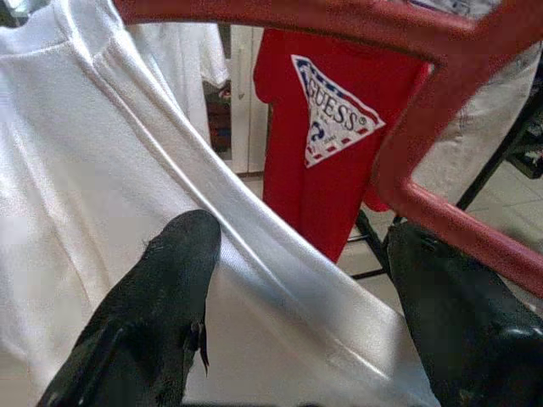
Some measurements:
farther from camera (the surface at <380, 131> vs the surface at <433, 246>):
The surface at <380, 131>
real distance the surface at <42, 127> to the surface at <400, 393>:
152 millimetres
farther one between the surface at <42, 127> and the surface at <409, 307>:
The surface at <42, 127>
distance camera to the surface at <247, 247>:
101 millimetres
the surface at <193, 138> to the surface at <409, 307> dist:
73 millimetres
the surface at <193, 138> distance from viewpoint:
100 millimetres
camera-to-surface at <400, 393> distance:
90 millimetres
